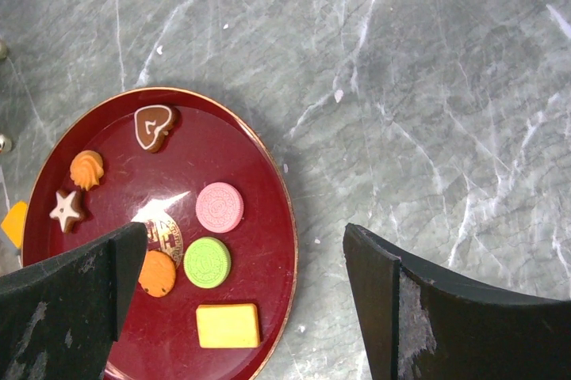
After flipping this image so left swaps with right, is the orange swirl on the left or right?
right
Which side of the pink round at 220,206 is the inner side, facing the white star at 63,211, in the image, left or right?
left
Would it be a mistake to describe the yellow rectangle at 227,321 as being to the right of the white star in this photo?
no
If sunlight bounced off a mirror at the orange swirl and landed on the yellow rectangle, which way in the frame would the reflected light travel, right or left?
right
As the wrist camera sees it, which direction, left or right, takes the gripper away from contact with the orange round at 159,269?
right
